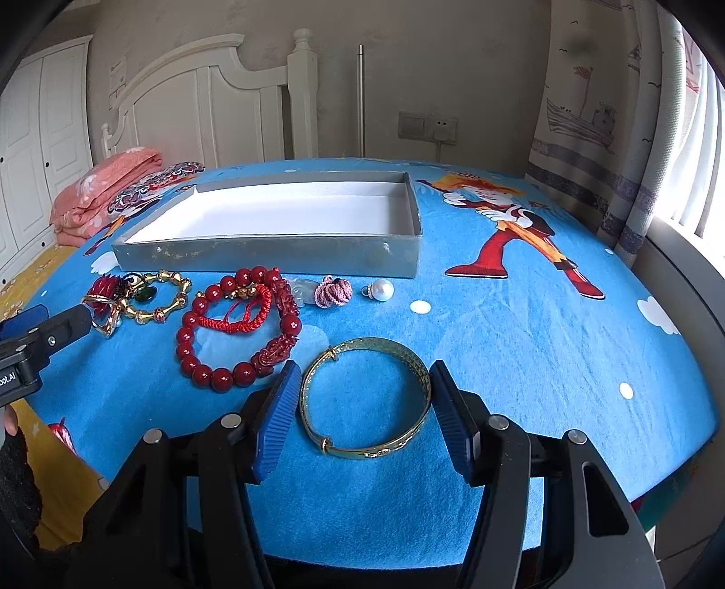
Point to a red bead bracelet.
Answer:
(240, 333)

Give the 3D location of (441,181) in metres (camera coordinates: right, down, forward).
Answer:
(0.120, -0.186, 0.400)

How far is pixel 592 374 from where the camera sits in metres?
0.120

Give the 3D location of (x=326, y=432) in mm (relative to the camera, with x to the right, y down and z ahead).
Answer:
(-16, 56, 107)

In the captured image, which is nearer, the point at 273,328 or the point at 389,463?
the point at 389,463

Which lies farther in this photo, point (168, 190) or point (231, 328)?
point (168, 190)

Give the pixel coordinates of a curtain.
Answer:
[635, 136]

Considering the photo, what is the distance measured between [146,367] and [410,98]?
2.858 ft

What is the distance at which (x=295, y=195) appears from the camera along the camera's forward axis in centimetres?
31.8

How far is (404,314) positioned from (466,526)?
0.389 ft

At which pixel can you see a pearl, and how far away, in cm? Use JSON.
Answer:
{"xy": [379, 289], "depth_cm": 16.7}

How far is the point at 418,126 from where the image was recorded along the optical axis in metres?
0.711

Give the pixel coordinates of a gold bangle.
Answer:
(365,397)

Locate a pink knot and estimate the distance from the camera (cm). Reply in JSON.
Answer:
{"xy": [334, 291], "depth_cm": 15.6}

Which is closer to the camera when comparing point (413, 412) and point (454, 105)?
point (413, 412)

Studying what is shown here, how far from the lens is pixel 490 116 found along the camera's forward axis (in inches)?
24.68

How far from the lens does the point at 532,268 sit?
20.7 centimetres

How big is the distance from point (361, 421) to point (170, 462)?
3.10 inches

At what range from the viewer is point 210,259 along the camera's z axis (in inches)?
7.51

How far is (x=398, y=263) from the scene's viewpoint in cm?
18.2

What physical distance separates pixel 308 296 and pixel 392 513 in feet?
0.404

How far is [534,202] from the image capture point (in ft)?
1.189
